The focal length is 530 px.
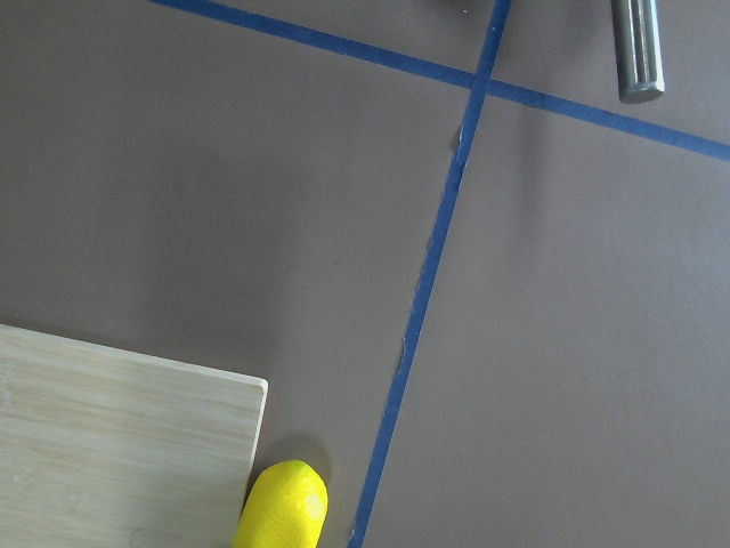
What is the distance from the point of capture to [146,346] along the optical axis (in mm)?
361

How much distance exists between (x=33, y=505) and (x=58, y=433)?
5.6cm

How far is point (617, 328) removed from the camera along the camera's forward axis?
1.218ft

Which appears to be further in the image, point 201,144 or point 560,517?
point 560,517

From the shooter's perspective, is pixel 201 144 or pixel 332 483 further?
pixel 332 483

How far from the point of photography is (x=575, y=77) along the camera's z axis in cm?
35.4

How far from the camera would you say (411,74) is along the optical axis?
0.350m

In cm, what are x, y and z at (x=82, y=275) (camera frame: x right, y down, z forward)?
(-19.1, 0.2, 35.6)

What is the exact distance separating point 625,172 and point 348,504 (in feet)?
0.989

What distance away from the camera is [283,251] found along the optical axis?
1.176 feet

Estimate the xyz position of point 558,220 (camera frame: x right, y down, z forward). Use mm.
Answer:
(132, -35, 362)

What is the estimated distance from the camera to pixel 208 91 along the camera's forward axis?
34.7cm

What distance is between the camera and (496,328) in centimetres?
36.8

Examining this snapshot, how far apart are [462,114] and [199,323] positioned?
0.747 feet

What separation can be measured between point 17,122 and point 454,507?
398 millimetres

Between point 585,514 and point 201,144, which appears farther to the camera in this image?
point 585,514

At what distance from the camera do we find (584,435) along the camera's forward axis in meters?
0.378

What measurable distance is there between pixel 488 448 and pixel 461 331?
87 millimetres

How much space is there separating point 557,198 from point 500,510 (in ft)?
0.744

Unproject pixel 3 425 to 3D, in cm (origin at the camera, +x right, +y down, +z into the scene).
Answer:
(-24.0, 10.1, 34.8)

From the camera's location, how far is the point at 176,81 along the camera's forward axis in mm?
346
